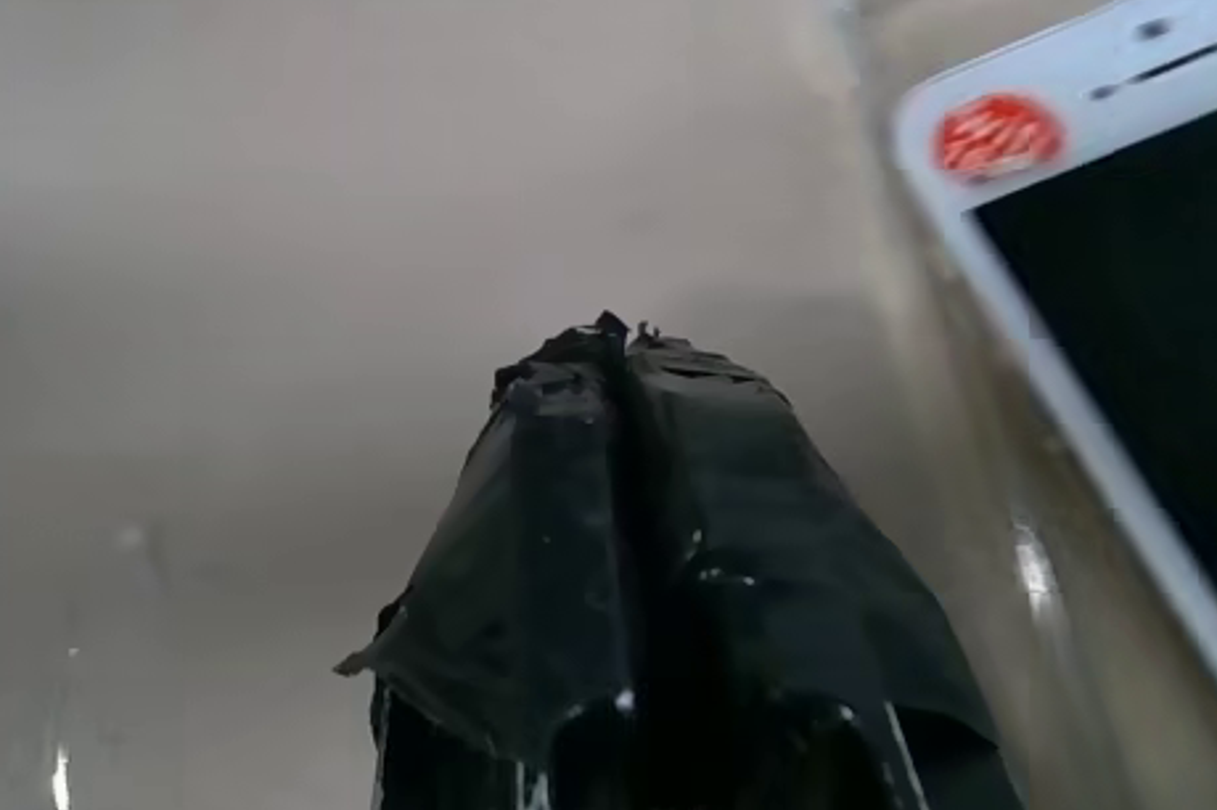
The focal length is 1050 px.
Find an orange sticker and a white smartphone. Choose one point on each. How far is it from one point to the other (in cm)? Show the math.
Orange sticker: pixel (1001, 136), depth ~ 11.1 cm
White smartphone: pixel (1141, 178), depth ~ 10.4 cm
Offset across the image ~ 1.2 cm
Depth offset = 11.1 - 10.4 = 0.7 cm
Straight-line distance = sqrt(offset across the image**2 + depth offset**2) = sqrt(1.2**2 + 0.7**2) = 1.4 cm
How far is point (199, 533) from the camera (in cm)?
11.8
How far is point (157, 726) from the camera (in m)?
0.107
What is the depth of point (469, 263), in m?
0.126
